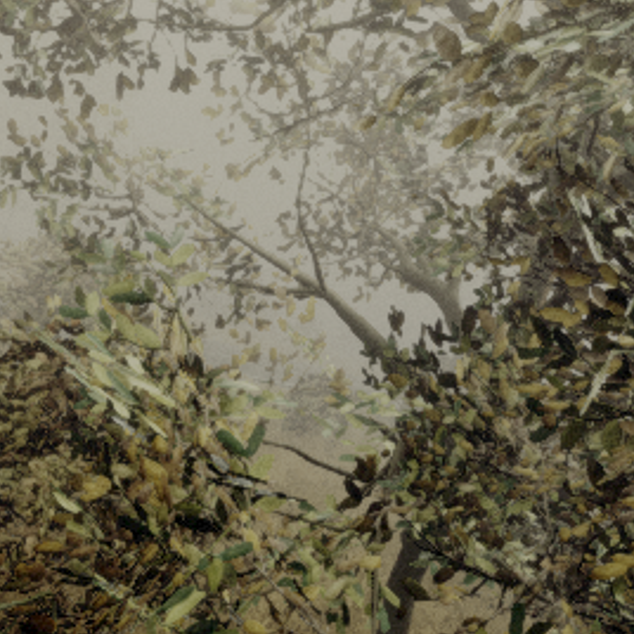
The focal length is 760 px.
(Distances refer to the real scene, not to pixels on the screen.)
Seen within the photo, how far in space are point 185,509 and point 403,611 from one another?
164cm

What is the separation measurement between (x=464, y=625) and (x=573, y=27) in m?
3.16

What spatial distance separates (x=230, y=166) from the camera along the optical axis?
24.6ft

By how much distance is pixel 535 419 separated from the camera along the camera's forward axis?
4879mm

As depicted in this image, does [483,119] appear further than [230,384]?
No

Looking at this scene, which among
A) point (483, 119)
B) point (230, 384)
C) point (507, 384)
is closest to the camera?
point (483, 119)

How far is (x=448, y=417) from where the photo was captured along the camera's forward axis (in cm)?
436

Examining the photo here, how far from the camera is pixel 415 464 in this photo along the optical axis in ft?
14.1

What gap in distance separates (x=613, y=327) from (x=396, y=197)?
293 inches

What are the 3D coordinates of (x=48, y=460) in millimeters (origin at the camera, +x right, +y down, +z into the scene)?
(-2101, 1116, 5666)

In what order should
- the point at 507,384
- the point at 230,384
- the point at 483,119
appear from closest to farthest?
the point at 483,119
the point at 230,384
the point at 507,384

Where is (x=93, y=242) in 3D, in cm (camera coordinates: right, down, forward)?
(-246, -81, 804)

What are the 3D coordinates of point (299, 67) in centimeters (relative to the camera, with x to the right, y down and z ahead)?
(-21, -240, 736)

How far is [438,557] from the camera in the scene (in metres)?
4.74

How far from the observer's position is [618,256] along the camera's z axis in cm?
379

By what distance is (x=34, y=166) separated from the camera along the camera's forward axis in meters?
7.62

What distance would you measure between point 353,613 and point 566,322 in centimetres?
691

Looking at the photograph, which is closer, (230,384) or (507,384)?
(230,384)

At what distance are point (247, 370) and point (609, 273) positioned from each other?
26904 millimetres

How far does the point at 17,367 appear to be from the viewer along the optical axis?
6383 mm

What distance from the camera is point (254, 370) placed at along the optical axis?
30294 mm
